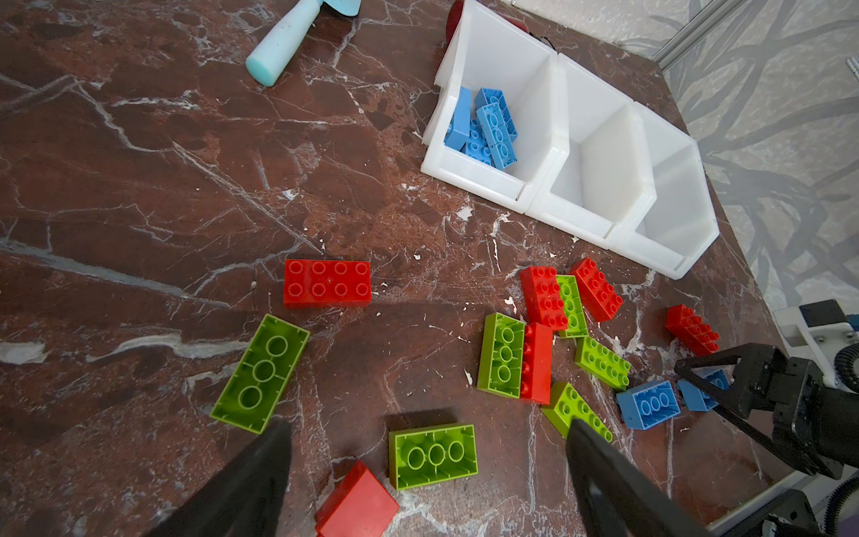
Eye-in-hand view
[request] width check, the lego seen at x=328, y=281 vs 7 cm: is it wider
[reply] no
[request] How long is the lego seen at x=328, y=281 in reality in centimeters? Reply in plain English.
[reply] around 6.3 cm
[request] Depth to the lego seen at x=328, y=281, please. [centimeters] Reply in plain English.
[reply] 23.2 cm or so.
[request] How far from the camera would you say the worktop seen at x=139, y=186 is in centimeters? Reply in plain English.
[reply] Approximately 22.2 cm.
[request] Along the viewing direction, how far away is the containers seen at x=474, y=184 in centimeters? Reply in plain English.
[reply] The containers seen at x=474, y=184 sit about 29.9 cm away.
